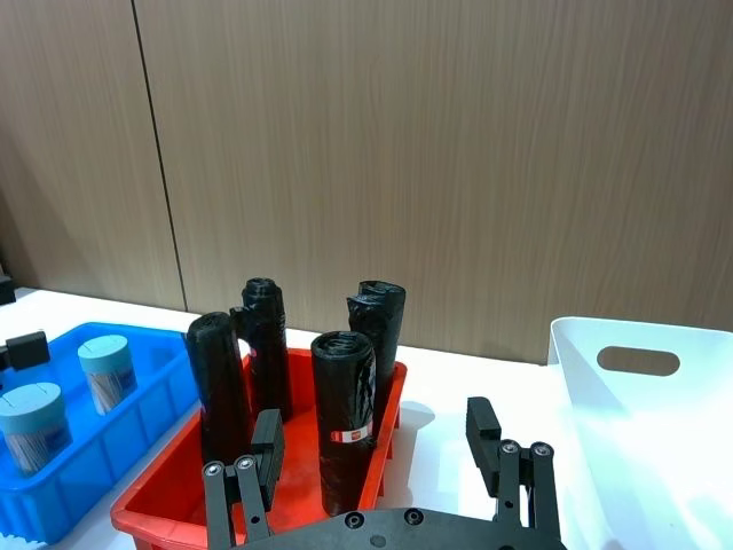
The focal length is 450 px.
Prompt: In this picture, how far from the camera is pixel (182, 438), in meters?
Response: about 0.372 m

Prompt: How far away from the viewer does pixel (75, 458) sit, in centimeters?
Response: about 36.1 cm

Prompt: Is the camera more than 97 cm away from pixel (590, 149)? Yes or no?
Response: no

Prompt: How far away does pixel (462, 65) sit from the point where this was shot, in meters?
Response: about 0.500 m

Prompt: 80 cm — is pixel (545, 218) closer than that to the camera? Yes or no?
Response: yes

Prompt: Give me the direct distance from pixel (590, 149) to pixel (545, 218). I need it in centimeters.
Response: about 8.7 cm

